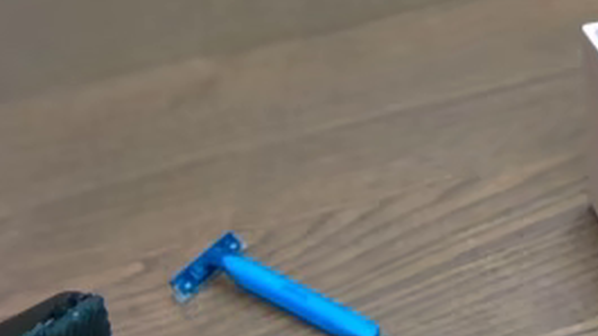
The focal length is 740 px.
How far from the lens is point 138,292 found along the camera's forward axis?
402mm

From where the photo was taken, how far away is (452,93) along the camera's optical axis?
48.6 centimetres

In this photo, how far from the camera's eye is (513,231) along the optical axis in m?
0.362

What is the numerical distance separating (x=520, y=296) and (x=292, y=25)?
1.162 ft

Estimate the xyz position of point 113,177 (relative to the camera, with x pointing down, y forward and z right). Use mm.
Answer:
(4, 502, -113)

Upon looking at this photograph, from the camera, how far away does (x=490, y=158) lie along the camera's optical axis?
0.416m

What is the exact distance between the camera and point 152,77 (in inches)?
24.20

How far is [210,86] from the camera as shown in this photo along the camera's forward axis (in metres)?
0.580

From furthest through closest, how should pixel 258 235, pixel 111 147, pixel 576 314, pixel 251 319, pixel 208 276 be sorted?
pixel 111 147 → pixel 258 235 → pixel 208 276 → pixel 251 319 → pixel 576 314

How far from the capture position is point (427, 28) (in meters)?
0.579

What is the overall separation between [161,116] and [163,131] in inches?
0.95

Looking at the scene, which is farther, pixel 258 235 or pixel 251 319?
pixel 258 235

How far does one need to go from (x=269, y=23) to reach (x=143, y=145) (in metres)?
0.155

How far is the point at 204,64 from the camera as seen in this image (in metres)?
0.614

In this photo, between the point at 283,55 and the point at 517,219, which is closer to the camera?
the point at 517,219

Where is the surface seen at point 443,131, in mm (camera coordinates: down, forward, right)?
(-22, 450, 90)

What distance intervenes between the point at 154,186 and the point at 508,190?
21.8 centimetres

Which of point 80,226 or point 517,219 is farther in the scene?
point 80,226

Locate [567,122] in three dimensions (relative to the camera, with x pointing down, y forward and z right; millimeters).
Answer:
(-26, 426, 162)

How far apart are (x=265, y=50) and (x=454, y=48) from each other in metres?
0.160

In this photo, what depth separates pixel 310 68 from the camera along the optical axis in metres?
0.564

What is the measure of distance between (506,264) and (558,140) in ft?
0.348

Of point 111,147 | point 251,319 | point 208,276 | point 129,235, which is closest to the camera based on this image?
point 251,319
